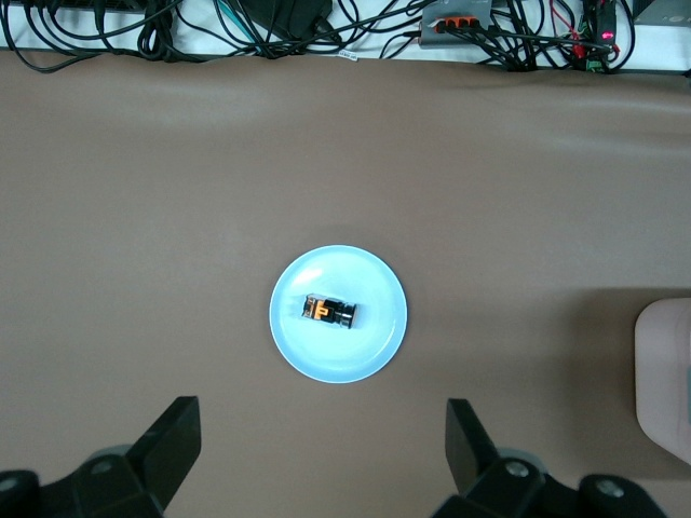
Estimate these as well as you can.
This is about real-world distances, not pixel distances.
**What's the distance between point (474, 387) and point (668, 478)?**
285 millimetres.

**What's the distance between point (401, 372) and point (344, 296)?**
131 millimetres.

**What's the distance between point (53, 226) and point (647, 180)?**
846 millimetres.

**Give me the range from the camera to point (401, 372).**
575 millimetres.

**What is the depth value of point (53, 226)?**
596 millimetres.

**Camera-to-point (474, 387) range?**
572 millimetres.

